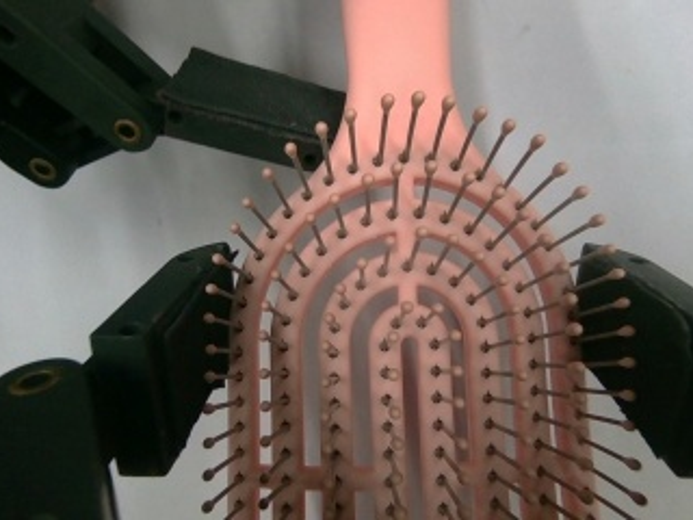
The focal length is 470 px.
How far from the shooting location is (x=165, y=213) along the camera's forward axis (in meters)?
0.14

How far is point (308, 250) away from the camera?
0.08 m

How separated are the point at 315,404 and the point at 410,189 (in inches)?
1.53

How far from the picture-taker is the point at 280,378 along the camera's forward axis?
7.5 centimetres

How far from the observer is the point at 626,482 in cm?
11.2

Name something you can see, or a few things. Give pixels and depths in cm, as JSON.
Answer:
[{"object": "pink hairbrush", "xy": [399, 358], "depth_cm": 7.5}]

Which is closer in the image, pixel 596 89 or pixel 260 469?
pixel 260 469

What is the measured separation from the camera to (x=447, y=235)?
0.07 meters

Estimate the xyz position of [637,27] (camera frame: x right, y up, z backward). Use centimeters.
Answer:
(8.1, 6.5, -12.6)

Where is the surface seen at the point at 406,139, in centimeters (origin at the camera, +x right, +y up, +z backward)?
(1.0, 1.9, -7.6)

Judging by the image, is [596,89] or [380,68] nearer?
[380,68]

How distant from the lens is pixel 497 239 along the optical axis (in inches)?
2.96

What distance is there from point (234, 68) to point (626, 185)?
10.4 centimetres

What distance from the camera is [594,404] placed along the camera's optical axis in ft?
0.38

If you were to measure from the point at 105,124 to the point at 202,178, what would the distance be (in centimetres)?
4.4

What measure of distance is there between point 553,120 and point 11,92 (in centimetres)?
12.5

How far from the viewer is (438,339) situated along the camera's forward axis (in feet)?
0.24
